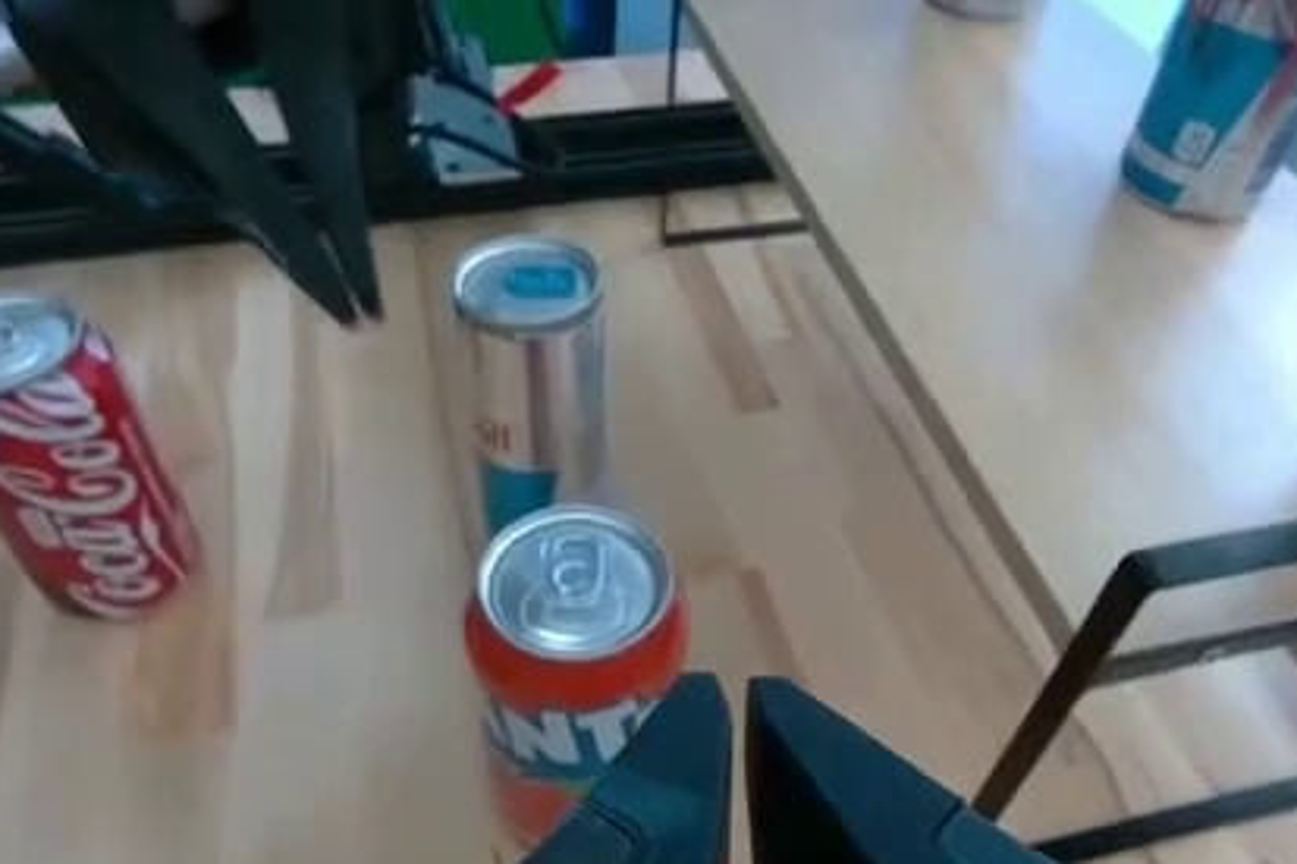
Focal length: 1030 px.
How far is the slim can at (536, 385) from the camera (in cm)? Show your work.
Actual size ~ 5.1 cm
Opposite edges: (463, 391), (604, 380)
Size in pixels = sqrt((604 - 463)**2 + (391 - 380)**2) = 141 px
Depth = focal length * actual size / size in pixels = 1030 * 5.1 / 141 = 37.3 cm
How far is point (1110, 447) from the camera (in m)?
0.295
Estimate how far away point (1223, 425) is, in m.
0.302
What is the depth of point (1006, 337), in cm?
32.5
